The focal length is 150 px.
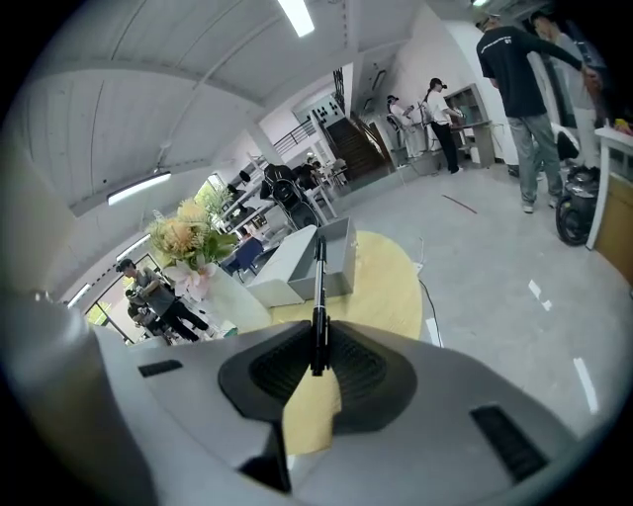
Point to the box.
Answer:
(341, 260)

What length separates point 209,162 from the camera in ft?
9.372

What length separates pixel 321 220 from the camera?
92.90 inches

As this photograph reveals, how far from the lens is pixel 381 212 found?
215.8 cm

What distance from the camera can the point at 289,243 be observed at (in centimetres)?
46.5

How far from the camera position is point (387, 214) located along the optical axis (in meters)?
2.003

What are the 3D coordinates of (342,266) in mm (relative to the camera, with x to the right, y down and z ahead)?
(37, 29, 252)

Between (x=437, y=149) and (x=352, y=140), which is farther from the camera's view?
(x=352, y=140)

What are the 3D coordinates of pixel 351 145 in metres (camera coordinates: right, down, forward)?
(0.984, -3.351, 4.186)

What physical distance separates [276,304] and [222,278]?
15.1 centimetres

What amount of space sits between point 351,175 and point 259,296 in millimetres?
4828

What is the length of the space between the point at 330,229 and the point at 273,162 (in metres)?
2.928

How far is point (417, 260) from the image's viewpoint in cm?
109.9

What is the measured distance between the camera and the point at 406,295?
19.9 cm

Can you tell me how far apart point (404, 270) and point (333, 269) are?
0.527 feet

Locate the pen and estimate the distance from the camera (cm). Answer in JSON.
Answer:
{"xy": [318, 288], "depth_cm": 12.9}

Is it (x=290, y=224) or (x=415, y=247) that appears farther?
(x=290, y=224)

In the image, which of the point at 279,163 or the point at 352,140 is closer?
the point at 279,163

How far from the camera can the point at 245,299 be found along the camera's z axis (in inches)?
10.82
